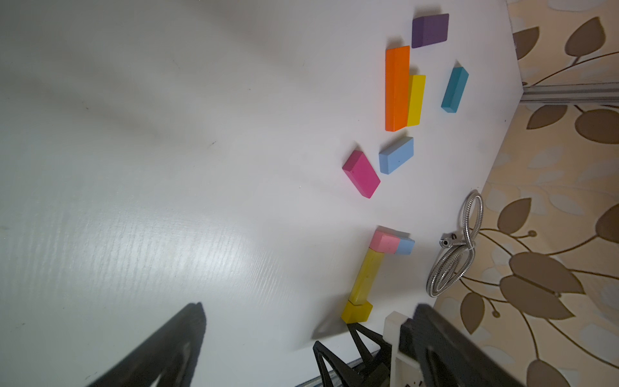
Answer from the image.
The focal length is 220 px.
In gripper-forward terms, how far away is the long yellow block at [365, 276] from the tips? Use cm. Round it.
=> 19 centimetres
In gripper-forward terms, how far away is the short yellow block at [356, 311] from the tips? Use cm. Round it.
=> 17 centimetres
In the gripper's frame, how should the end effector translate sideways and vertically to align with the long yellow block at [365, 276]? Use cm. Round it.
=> right 9 centimetres, then down 18 centimetres
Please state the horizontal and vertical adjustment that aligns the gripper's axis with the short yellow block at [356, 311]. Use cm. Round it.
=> right 8 centimetres, then down 24 centimetres
